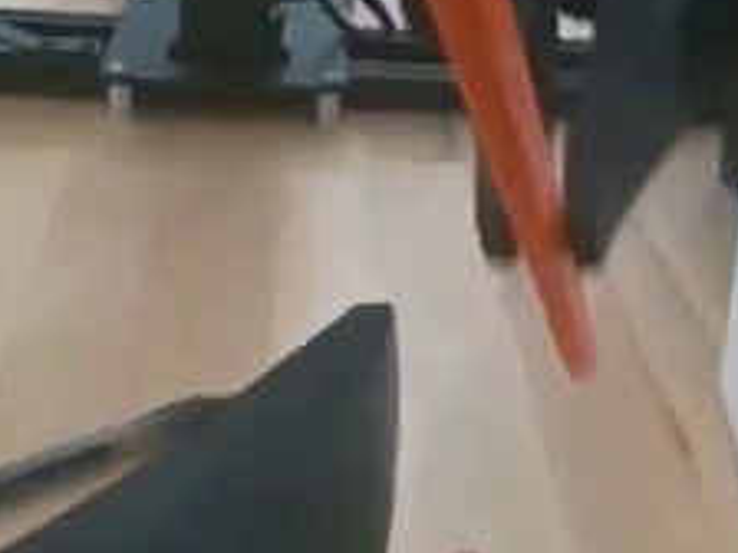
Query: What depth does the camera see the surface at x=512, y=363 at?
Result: ~15.9 in
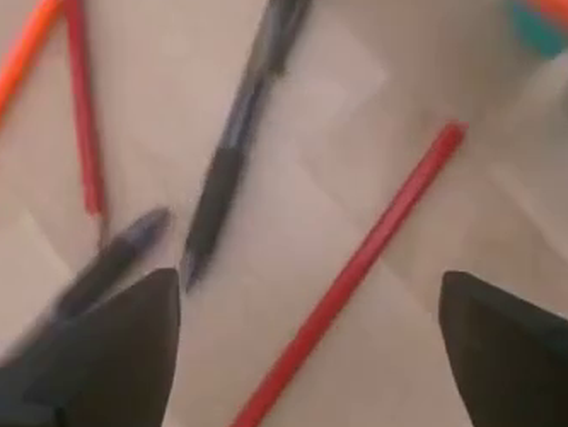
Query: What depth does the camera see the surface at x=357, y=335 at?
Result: ~7.5 in
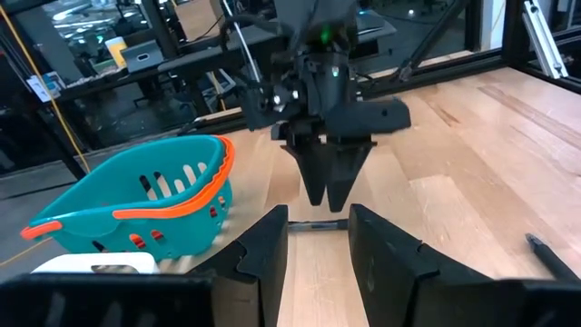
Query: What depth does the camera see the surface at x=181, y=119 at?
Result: ~132.0 in
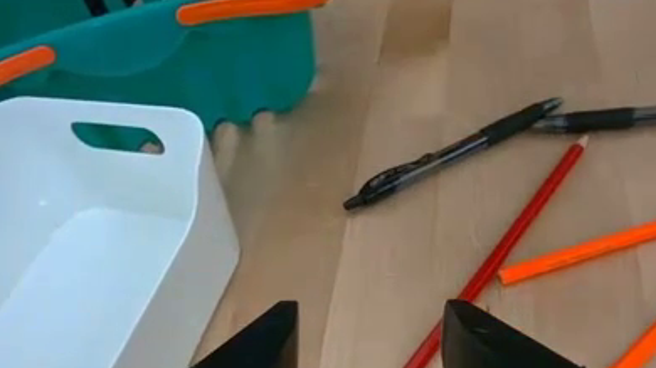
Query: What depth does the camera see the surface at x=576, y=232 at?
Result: ~10.5 in
